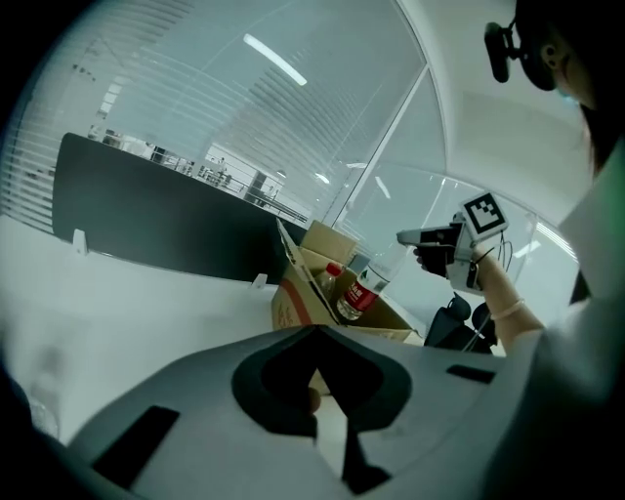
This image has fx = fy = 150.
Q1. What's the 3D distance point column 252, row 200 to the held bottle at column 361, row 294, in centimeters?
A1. 39 centimeters

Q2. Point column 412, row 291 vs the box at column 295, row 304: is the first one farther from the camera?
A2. Yes

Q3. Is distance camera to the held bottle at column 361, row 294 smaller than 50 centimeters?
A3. Yes

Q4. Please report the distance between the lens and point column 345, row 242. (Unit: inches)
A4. 18 inches

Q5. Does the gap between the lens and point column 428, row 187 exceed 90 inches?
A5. No

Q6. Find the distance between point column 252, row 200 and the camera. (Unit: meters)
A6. 0.41 meters

